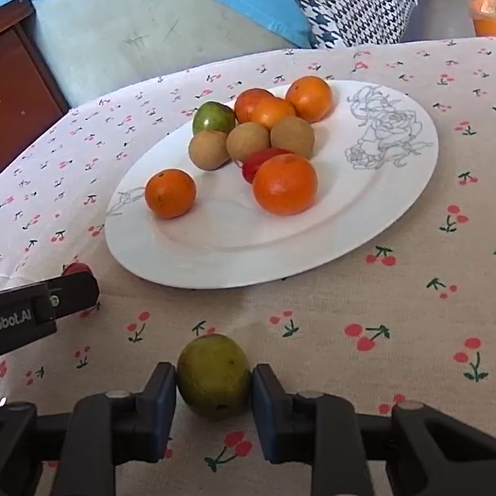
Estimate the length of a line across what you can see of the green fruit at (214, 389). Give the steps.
Real size ≈ 2.8 cm
Opposite edges: (214, 333), (214, 420)
Size in pixels = 420 - 333 = 87 px
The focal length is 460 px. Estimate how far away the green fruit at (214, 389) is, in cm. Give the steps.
Depth = focal length · real size / size in pixels = 460 · 2.8 / 87 = 14.8 cm
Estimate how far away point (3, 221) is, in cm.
38.1
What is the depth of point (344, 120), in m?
0.282
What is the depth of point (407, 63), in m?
0.325
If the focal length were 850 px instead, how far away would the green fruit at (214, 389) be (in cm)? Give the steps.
Depth = focal length · real size / size in pixels = 850 · 2.8 / 87 = 27.4 cm
